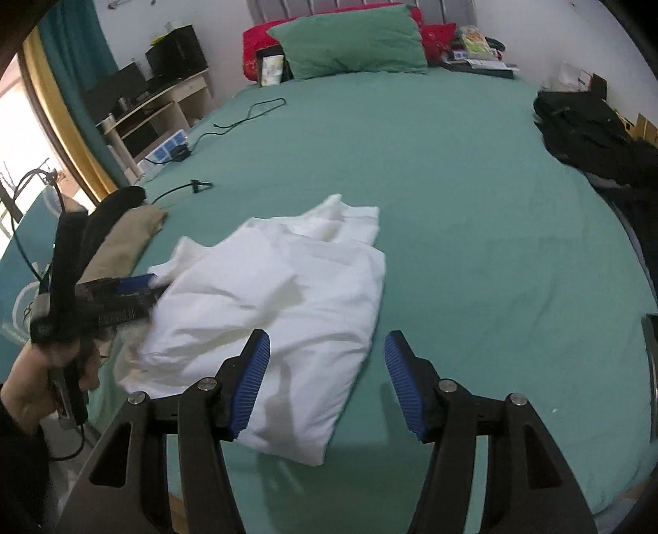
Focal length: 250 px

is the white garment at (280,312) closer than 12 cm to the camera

no

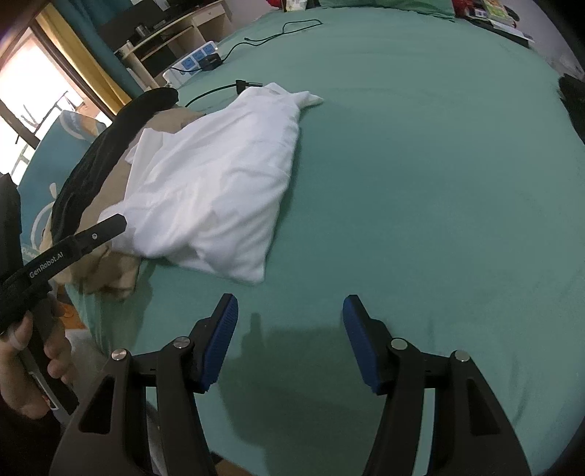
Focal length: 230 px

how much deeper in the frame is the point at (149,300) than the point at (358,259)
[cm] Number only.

4.1

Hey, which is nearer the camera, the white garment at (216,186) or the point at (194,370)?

point at (194,370)

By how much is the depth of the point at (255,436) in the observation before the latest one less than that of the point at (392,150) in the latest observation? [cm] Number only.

4.6

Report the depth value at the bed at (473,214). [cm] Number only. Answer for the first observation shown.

24.8

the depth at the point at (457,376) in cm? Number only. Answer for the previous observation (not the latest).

16.1

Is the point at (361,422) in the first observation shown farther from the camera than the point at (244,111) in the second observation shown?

no

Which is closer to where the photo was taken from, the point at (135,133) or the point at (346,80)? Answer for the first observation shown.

point at (346,80)

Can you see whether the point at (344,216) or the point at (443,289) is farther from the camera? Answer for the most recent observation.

point at (344,216)

